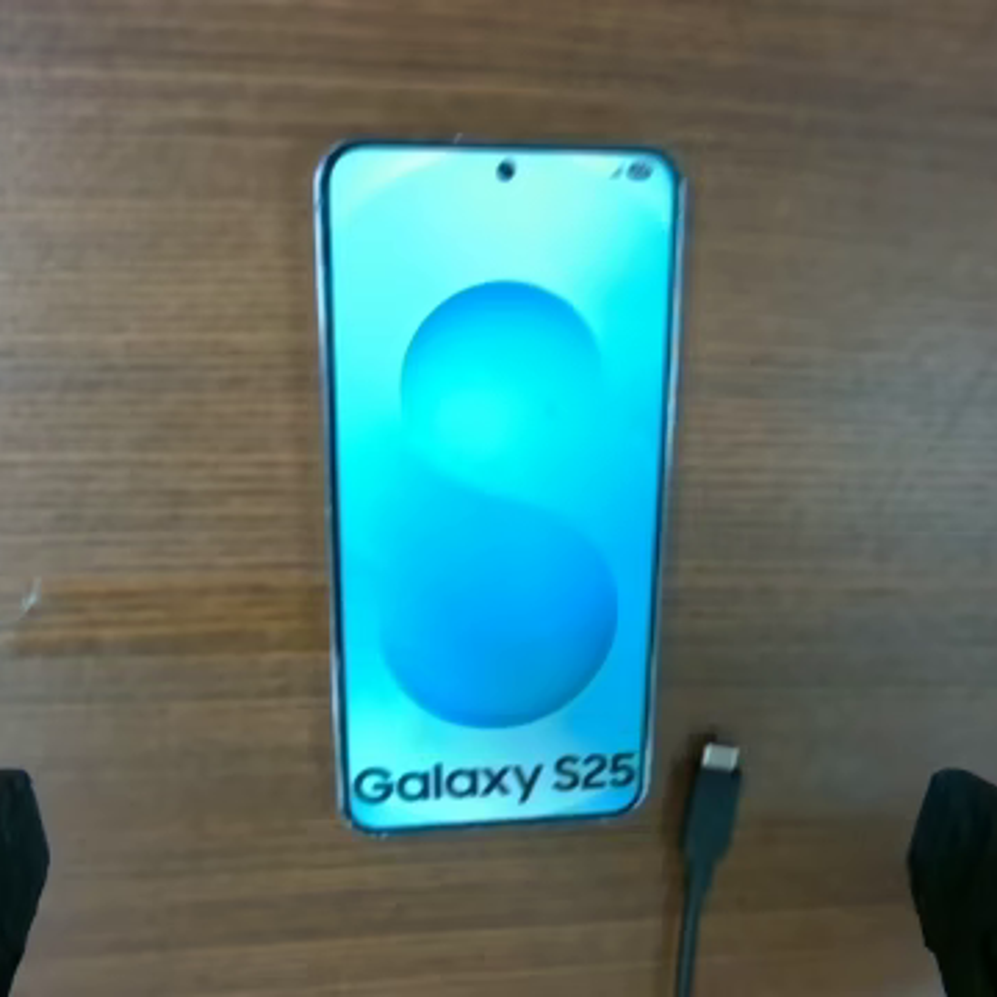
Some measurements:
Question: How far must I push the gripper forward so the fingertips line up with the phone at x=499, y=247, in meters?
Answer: ~0.105 m

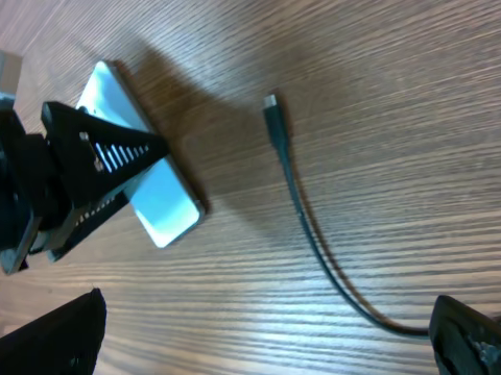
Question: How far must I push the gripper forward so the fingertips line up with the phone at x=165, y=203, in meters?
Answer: ~0.164 m

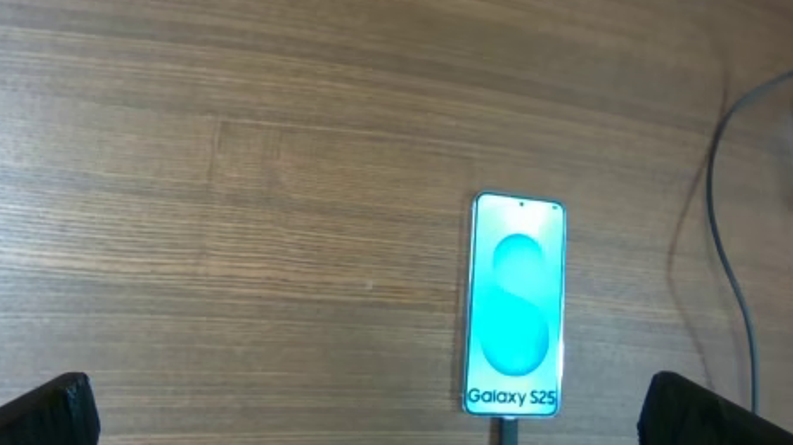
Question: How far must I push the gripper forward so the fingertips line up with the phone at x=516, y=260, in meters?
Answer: ~0.254 m

